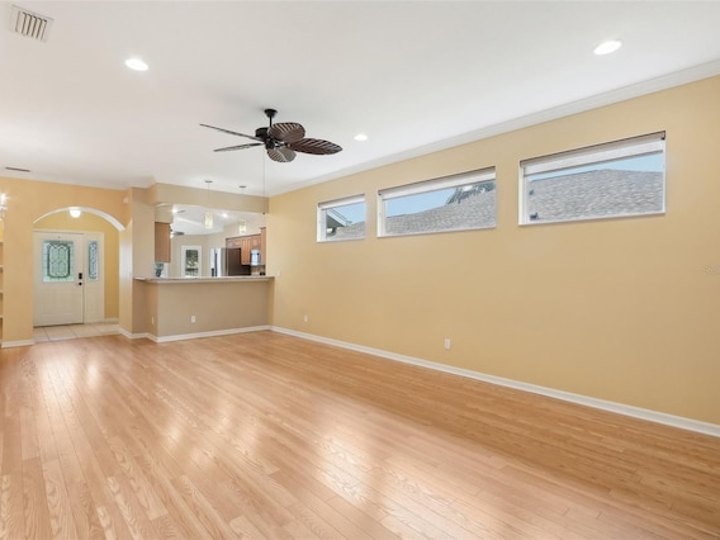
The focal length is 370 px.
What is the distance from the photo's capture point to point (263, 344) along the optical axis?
6047mm

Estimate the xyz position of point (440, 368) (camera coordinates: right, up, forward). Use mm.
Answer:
(988, -1220, 4622)

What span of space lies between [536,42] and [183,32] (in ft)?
7.93

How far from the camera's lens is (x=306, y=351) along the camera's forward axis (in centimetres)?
554

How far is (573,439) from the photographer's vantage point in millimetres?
2824

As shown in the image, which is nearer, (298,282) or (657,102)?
(657,102)

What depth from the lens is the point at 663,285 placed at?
3.16m

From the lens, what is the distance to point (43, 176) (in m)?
5.83

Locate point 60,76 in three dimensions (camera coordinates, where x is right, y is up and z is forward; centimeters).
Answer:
(-244, 157, 287)

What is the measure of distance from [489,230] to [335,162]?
2524mm

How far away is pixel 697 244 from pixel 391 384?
9.57 ft

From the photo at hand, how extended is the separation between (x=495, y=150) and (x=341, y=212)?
2775 mm

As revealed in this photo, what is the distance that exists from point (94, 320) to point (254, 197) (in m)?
4.80

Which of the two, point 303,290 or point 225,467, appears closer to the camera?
point 225,467

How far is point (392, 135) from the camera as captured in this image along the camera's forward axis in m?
4.38

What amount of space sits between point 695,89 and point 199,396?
16.5 ft

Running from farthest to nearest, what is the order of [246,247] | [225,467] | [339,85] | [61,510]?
[246,247] > [339,85] > [225,467] > [61,510]

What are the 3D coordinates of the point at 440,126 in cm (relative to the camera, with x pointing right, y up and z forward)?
(88, 159, 412)

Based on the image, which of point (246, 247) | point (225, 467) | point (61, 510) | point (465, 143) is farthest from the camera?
point (246, 247)

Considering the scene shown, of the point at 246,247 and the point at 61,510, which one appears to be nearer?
the point at 61,510

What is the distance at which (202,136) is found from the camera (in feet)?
13.9

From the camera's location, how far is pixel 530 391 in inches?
152

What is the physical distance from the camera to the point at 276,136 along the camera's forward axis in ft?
10.8
